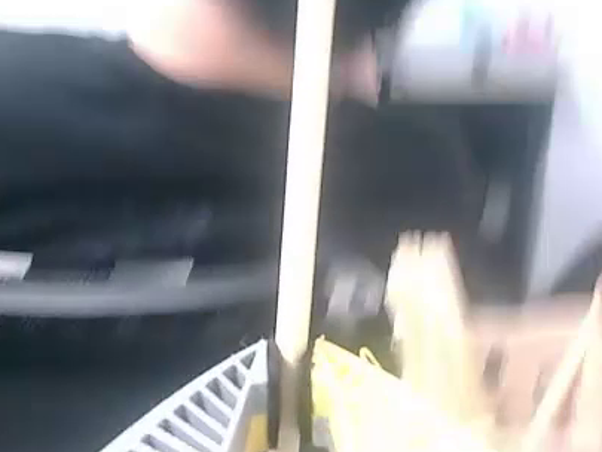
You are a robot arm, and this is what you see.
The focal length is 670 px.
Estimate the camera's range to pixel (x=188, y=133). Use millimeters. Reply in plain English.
Along the camera's viewing axis, pixel (x=188, y=133) is 438 mm out.
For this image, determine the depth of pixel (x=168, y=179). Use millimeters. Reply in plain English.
Seen from the camera, pixel (x=168, y=179) lies at a depth of 444 mm.
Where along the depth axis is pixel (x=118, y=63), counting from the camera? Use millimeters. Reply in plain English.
The range from the camera to pixel (x=118, y=63) is 429 mm.
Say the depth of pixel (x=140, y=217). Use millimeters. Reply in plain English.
Pixel (x=140, y=217) sits 450 mm from the camera.
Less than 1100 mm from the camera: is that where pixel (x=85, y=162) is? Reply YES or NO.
YES
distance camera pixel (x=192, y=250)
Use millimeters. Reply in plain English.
The picture puts pixel (x=192, y=250) at a depth of 452 mm.
